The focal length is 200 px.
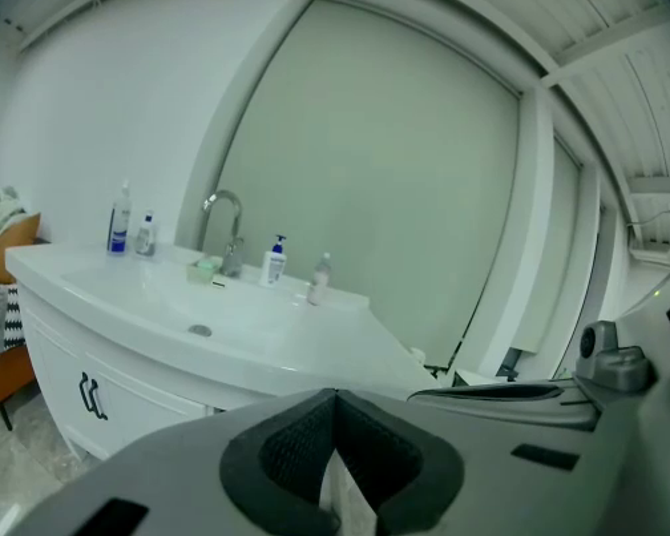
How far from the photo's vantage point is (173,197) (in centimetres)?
60.1

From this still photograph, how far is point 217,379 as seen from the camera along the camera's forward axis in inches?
8.26

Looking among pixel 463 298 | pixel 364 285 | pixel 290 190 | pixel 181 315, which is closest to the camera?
pixel 181 315

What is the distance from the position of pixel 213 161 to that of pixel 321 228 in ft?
1.762

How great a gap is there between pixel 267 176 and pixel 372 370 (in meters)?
0.835

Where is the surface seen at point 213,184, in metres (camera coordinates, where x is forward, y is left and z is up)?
(0.768, 0.519, 0.373)

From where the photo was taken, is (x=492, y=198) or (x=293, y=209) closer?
(x=293, y=209)

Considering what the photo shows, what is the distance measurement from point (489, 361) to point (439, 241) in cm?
74.0

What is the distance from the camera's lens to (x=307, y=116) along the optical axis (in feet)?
2.618

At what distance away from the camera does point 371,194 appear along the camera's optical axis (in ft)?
2.879

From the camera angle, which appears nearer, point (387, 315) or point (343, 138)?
point (343, 138)

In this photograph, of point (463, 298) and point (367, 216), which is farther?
point (463, 298)

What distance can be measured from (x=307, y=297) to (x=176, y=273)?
0.426 metres

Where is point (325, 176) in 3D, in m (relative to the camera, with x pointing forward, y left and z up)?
(0.840, 0.042, 0.398)

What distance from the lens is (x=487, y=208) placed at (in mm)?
974

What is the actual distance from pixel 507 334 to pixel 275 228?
1.335m

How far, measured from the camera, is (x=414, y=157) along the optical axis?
2.900 feet

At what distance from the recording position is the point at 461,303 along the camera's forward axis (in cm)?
101.9

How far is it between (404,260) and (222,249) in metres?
0.828

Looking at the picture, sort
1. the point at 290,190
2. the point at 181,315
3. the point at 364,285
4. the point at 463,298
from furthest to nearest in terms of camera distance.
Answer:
the point at 463,298
the point at 364,285
the point at 290,190
the point at 181,315

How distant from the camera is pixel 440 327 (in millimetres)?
1018

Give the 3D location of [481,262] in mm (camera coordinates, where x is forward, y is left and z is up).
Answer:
(1009, -838, 48)

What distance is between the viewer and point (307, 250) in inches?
34.12
